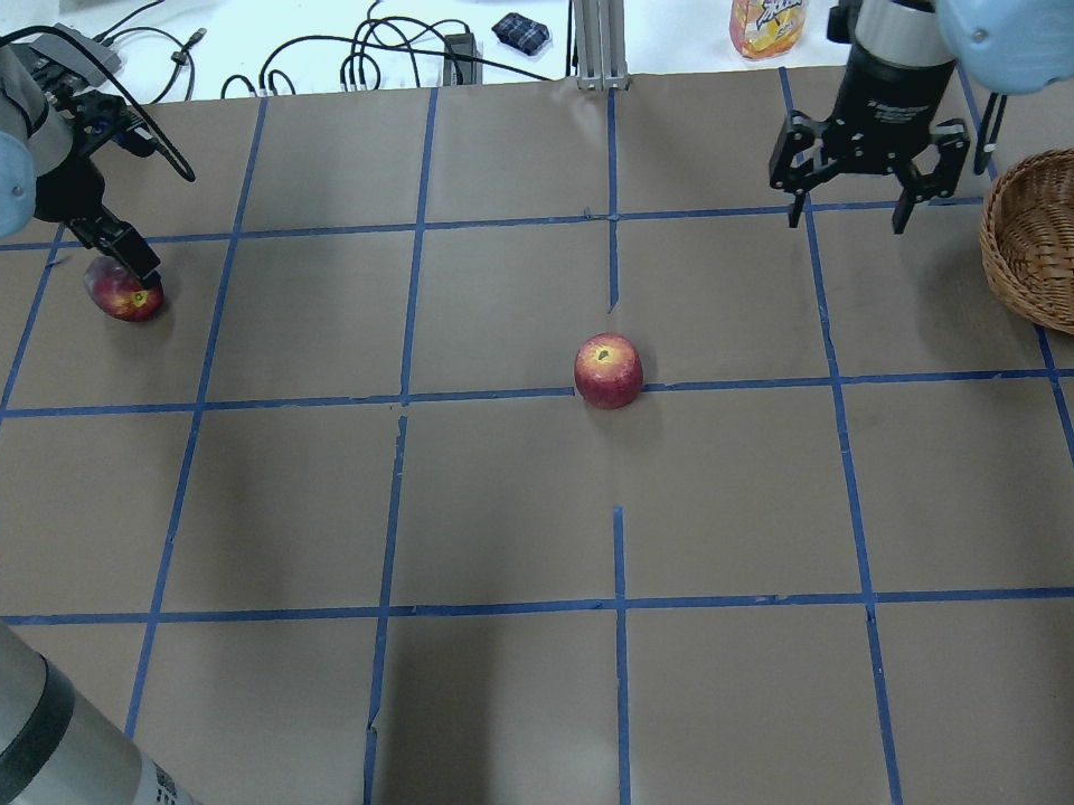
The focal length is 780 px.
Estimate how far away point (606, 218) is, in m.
0.985
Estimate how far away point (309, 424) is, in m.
0.890
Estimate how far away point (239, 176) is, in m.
1.045
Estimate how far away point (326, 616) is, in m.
0.798
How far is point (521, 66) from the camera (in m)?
1.201
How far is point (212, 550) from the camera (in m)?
0.831
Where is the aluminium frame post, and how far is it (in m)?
(599, 24), 0.969 m
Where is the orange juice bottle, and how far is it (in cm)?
(757, 29), 115.2 cm
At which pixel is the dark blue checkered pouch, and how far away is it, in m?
(526, 36), 1.209 m
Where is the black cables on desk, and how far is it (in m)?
(388, 53), 1.231 m
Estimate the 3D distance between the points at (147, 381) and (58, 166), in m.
0.302
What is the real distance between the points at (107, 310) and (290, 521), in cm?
37.2
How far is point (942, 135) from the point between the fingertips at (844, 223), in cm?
11.2
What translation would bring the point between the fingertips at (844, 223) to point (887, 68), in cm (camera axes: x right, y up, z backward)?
-1.9, 7.1, 15.6
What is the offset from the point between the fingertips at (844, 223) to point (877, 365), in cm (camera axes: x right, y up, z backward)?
9.4, -11.8, -17.9
